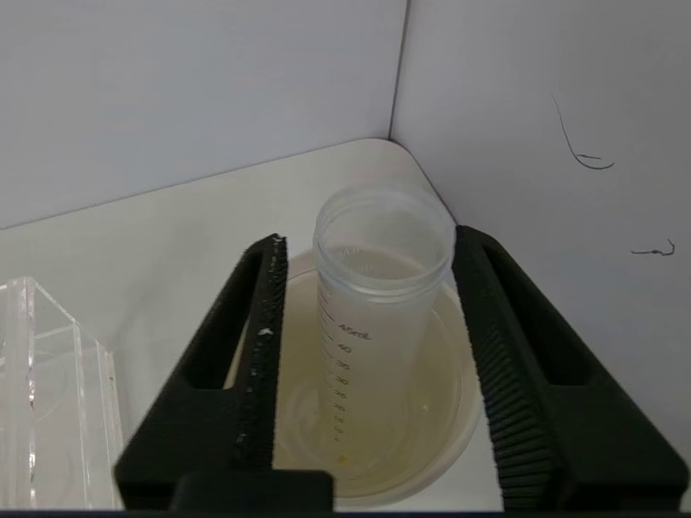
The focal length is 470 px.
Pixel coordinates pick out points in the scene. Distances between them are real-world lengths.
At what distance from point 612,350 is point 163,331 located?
20.5cm

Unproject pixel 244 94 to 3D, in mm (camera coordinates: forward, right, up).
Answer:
(255, -55, 90)

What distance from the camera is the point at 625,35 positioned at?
142 millimetres

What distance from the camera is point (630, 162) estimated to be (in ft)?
0.502

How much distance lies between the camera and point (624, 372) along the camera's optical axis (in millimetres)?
184

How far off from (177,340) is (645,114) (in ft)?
0.703

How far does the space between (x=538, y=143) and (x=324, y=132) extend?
145 millimetres

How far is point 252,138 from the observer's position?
28.2 centimetres

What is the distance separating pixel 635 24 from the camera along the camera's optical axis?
0.450ft

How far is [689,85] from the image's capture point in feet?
0.422

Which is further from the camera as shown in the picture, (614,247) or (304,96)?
(304,96)

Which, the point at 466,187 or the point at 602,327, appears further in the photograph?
the point at 466,187

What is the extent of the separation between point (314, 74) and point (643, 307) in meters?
0.196

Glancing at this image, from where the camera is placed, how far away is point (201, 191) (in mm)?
288

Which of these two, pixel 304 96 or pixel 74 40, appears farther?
pixel 304 96

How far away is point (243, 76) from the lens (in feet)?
0.808

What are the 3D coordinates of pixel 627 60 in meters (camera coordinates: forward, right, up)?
(0.143, 0.085, 0.060)

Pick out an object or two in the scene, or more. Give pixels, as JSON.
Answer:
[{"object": "empty graduated tube", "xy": [373, 310]}]
